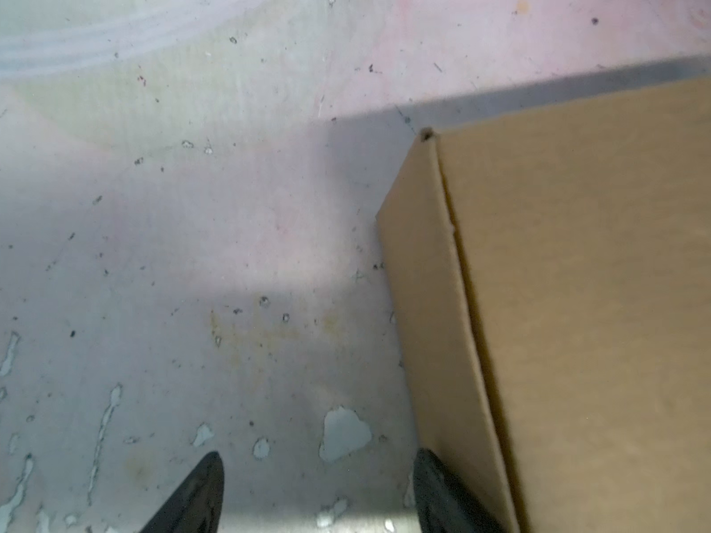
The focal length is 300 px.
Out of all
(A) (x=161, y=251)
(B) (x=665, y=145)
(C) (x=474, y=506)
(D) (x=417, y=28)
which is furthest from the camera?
(D) (x=417, y=28)

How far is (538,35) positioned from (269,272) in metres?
0.156

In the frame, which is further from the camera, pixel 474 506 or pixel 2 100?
pixel 2 100

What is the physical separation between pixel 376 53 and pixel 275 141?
2.33 inches

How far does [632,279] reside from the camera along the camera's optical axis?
0.084 metres

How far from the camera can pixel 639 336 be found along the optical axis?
81 mm

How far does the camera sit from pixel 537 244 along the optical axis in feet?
0.269

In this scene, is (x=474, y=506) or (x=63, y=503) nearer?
(x=474, y=506)

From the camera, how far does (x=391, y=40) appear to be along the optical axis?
146 millimetres

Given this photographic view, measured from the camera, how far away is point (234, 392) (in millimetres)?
110

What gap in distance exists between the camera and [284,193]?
4.99 inches

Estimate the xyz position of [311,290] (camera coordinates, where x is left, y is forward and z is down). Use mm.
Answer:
(19, 121, 10)

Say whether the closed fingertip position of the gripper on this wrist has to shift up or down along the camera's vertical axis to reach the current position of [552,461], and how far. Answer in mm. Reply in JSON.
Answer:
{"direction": "up", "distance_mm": 17}

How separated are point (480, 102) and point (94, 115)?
0.169 metres

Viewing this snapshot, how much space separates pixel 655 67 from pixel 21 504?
315 millimetres

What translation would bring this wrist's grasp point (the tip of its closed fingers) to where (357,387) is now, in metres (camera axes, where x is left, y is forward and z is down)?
(-0.014, 0.028, -0.013)

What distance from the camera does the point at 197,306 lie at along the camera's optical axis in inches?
4.49

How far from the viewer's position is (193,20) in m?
0.135

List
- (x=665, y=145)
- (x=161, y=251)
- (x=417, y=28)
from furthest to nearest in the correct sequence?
(x=417, y=28)
(x=161, y=251)
(x=665, y=145)

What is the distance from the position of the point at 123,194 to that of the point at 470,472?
0.510 ft

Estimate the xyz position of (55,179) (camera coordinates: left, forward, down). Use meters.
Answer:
(0.128, 0.115, -0.035)

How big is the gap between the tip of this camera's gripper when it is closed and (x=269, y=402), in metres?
0.032

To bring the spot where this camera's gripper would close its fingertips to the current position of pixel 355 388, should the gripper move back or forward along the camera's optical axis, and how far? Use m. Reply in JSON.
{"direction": "forward", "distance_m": 0.028}

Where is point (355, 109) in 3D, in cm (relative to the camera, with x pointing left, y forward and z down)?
(0.1, 13.7, -6.3)

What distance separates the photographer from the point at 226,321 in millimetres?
115

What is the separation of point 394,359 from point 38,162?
170 millimetres

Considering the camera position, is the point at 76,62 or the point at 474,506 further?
the point at 76,62
